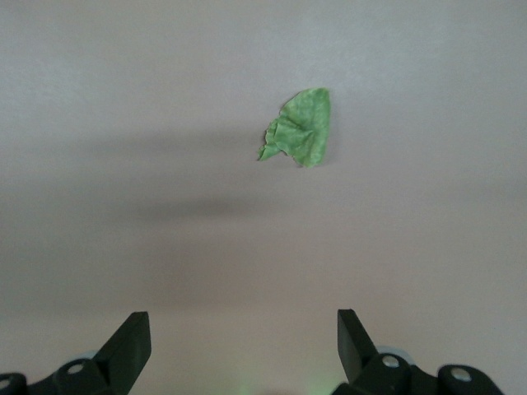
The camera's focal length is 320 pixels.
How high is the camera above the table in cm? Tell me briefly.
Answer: It's 49.0 centimeters up.
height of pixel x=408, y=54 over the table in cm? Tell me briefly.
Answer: Its height is 0.0 centimeters.
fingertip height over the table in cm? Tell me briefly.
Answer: The tips are 35.3 centimeters up.
